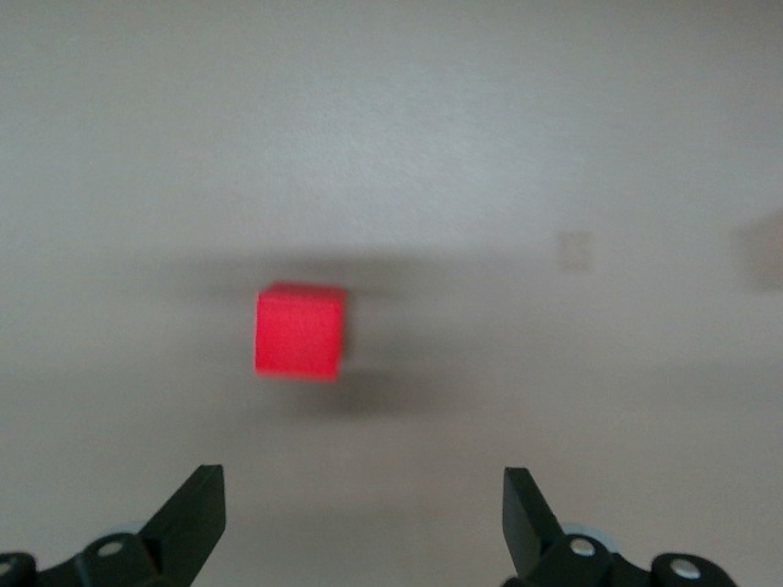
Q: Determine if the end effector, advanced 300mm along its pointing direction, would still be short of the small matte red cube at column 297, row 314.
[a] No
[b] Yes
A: [a]
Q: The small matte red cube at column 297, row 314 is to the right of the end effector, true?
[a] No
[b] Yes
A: [a]
